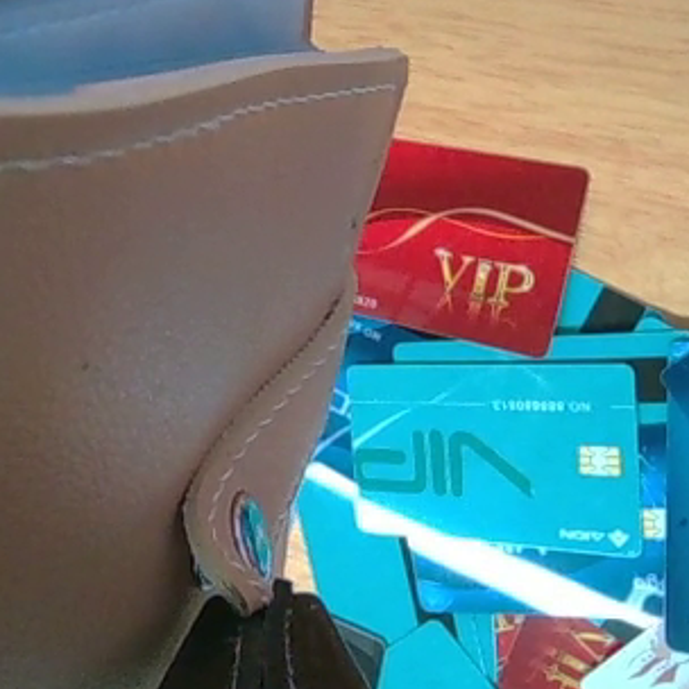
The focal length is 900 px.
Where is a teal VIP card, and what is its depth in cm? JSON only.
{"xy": [502, 454], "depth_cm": 25.9}
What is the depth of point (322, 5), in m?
0.272
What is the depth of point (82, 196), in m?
0.070
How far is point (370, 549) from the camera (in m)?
0.290
